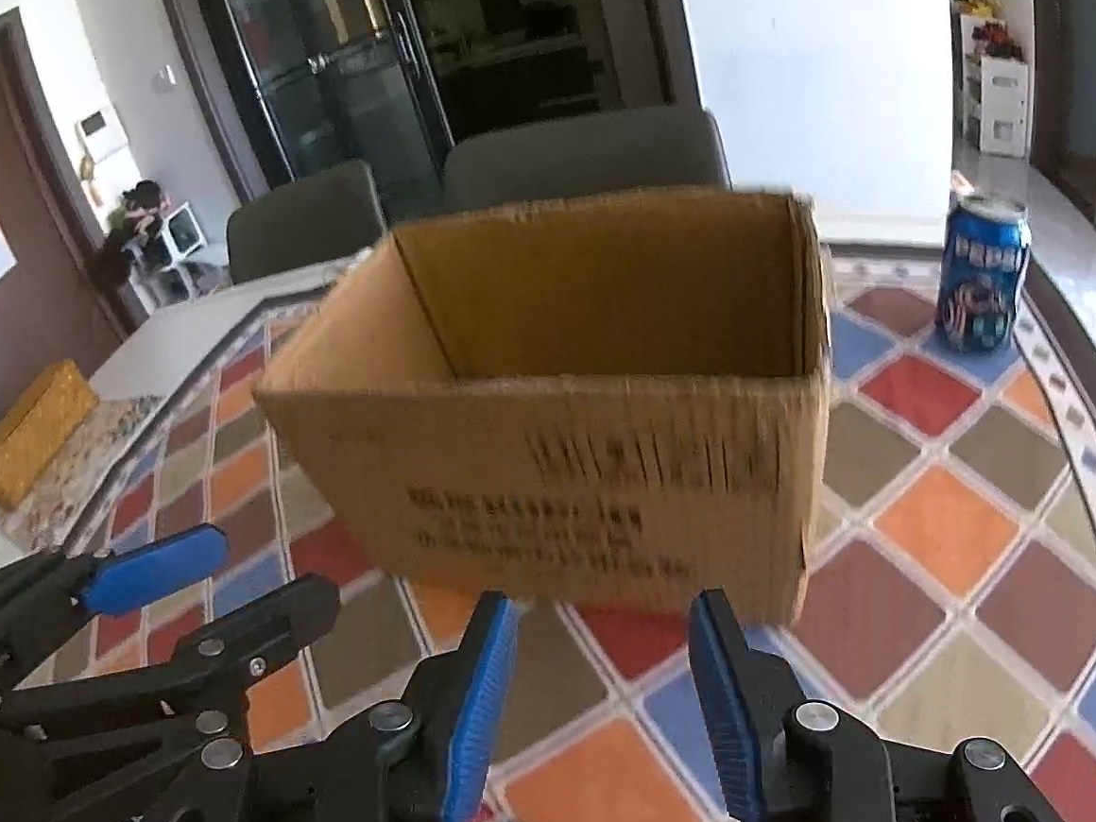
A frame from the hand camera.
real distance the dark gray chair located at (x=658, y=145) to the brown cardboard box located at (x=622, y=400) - 565 mm
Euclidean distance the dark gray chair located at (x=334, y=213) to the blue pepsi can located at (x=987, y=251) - 908 mm
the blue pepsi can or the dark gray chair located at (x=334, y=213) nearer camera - The blue pepsi can
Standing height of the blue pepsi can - 107 mm
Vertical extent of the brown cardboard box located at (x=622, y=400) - 148 mm
